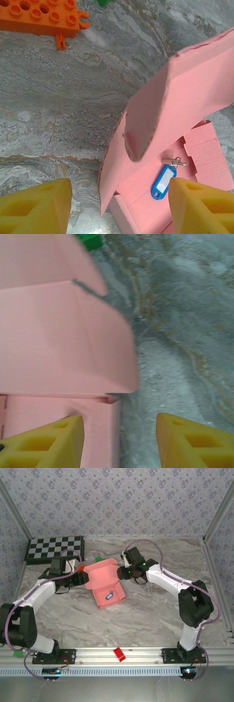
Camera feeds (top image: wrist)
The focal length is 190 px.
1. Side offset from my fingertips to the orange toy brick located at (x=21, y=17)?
8.4 cm left
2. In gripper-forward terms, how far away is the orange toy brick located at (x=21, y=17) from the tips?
11.4 cm
